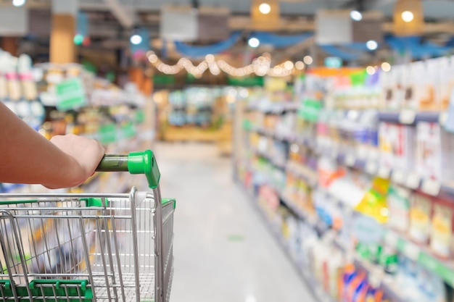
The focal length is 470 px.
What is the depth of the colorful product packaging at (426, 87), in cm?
254.5
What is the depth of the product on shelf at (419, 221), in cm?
254.7
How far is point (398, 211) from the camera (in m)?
2.758
